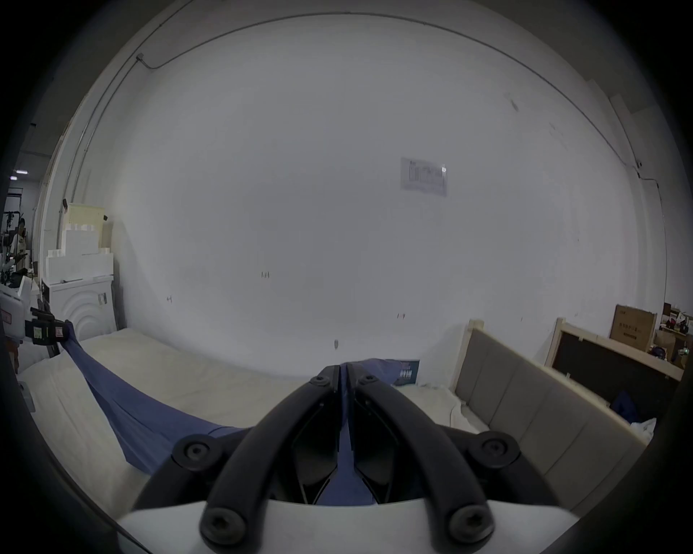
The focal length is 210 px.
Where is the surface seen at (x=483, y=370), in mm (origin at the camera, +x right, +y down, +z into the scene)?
(514, 352, 610)

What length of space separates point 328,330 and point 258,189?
0.712m

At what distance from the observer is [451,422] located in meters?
0.542

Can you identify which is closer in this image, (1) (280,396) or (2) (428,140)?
(1) (280,396)

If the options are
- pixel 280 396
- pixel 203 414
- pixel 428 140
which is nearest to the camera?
pixel 203 414

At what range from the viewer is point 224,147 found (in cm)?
80.8

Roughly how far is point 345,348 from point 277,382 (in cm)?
34.0

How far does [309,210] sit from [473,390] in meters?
0.999

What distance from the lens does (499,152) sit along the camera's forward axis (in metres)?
0.769

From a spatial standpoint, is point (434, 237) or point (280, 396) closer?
point (280, 396)

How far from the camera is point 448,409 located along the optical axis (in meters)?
0.618

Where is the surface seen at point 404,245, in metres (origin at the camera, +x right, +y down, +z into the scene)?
(0.244, -0.134, 0.838)

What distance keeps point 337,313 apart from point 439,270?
48.2 cm

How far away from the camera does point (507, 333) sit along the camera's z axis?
860 mm

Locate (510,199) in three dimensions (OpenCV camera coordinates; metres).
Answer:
(0.849, -0.408, 0.795)

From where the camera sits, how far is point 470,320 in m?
0.834

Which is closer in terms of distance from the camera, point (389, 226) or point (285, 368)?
point (389, 226)

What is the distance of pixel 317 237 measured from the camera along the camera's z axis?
843 mm

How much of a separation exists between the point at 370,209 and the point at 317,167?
0.977ft

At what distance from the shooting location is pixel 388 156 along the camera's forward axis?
31.58 inches

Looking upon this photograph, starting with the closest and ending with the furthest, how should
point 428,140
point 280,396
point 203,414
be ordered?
point 203,414
point 280,396
point 428,140

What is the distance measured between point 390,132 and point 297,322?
97.4 centimetres

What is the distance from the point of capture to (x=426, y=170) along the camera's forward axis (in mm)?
804
